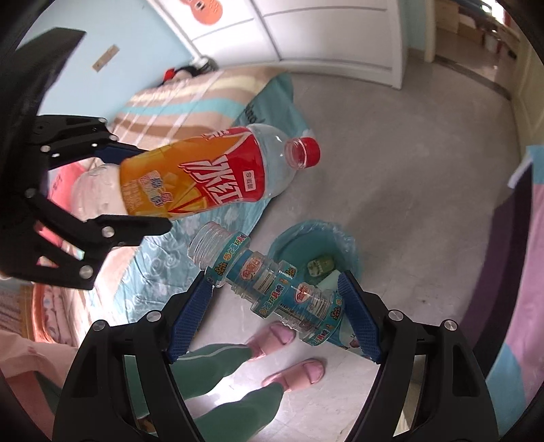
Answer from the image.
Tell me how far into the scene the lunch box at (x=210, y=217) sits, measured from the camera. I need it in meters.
This photo doesn't show any lunch box.
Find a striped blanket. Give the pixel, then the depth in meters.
(x=190, y=101), 0.583 m
